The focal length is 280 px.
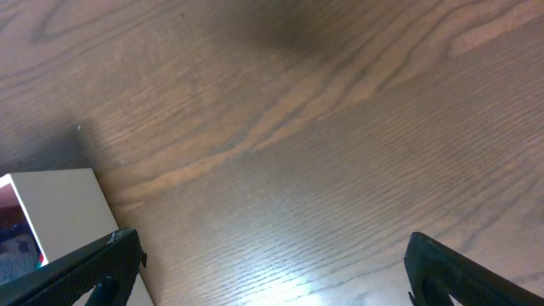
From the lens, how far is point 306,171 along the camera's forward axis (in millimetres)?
293

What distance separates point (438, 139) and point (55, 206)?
37.7cm

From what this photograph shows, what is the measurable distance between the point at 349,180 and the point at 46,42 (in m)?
0.40

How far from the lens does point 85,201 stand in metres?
0.29

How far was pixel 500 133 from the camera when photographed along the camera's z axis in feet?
0.88

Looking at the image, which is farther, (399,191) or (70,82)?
(70,82)

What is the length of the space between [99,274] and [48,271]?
0.039 ft

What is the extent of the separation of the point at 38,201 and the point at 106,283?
22.9 centimetres

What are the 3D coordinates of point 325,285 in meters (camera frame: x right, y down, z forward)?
(0.059, 0.140, 0.289)

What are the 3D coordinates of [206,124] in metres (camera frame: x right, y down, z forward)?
(-0.070, -0.030, 0.308)

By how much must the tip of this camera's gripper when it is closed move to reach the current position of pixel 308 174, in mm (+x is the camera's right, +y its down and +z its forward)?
(41, -11, 198)

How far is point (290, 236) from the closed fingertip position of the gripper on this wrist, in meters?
0.21

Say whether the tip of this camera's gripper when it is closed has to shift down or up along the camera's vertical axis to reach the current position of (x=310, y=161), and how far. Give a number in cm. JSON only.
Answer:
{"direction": "up", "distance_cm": 2.4}

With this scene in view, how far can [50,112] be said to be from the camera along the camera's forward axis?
0.34 meters

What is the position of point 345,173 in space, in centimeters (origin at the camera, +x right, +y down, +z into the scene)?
(7.9, 2.3, 28.7)

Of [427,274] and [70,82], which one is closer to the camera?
[427,274]

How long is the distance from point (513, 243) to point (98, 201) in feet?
1.42

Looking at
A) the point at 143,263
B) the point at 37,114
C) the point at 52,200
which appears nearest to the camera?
the point at 52,200

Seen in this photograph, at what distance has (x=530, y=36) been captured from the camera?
266 millimetres

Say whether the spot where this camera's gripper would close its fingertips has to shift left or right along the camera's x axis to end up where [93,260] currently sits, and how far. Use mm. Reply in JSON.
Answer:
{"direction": "left", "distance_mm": 48}

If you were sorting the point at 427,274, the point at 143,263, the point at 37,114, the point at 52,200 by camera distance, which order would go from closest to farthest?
1. the point at 427,274
2. the point at 52,200
3. the point at 143,263
4. the point at 37,114

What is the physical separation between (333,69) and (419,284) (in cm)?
24.2

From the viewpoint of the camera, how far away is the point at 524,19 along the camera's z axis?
0.27 metres

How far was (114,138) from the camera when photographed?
0.32m

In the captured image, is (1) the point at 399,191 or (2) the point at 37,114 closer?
(1) the point at 399,191

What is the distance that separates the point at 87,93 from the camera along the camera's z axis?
0.33m

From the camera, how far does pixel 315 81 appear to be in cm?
29.3
